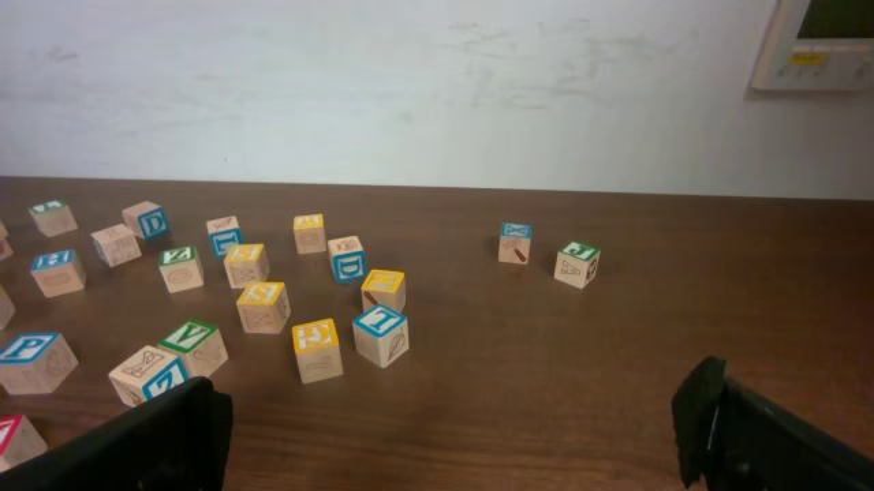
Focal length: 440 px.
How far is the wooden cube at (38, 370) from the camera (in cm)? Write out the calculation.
Physical size: about 4.2 cm
Edge pixels: (38, 333), (38, 393)
Size in the image = 393 - 333 = 60 px
Distance = focal length * physical size / size in the image = 440 * 4.2 / 60 = 30.8 cm
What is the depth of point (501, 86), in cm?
56.9
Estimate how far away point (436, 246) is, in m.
0.497
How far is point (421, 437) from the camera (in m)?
0.283
